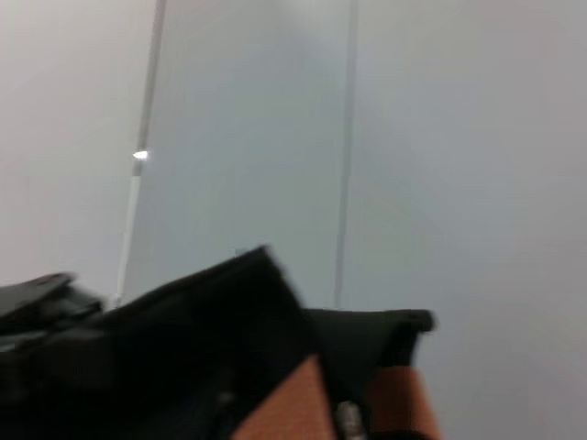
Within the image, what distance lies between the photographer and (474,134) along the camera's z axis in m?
0.546

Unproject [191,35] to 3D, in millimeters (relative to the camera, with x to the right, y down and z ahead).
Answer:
(-173, -298, 893)

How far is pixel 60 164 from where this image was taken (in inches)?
31.50

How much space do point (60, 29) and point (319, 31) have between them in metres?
0.380

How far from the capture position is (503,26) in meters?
0.554

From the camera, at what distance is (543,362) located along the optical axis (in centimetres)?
44.8

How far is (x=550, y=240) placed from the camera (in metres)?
0.472

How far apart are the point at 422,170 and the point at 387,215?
6.0 centimetres

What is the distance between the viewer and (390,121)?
617 mm

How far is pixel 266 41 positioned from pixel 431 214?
1.244 feet

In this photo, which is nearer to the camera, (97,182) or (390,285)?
(390,285)

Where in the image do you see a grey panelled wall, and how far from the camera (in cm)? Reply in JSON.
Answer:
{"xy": [440, 137], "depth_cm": 57.0}

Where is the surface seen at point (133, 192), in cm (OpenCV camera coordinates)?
(-26.6, -4.7, 89.3)

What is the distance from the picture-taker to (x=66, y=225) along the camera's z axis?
2.642 ft

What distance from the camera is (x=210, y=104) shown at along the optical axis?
2.730 ft

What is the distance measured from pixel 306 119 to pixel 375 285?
242 millimetres

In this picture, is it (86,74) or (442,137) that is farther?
(86,74)

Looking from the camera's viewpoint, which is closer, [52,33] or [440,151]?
[440,151]
